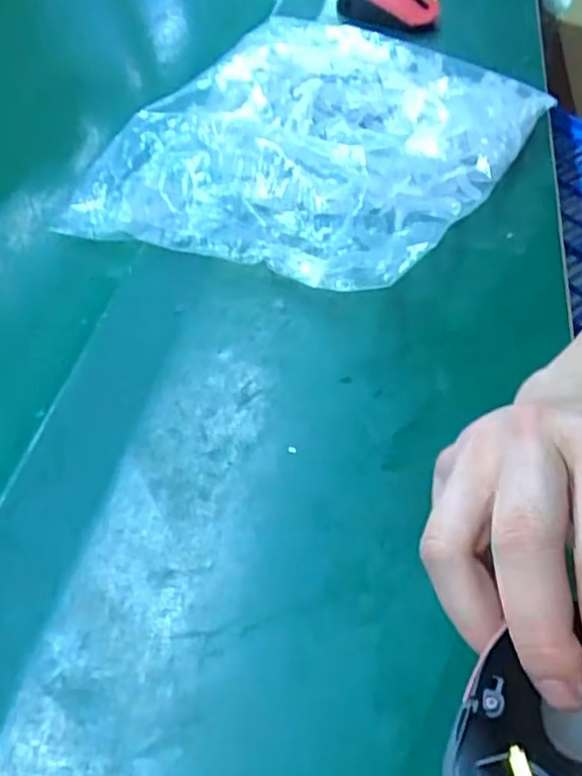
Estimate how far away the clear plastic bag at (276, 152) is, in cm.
57.3
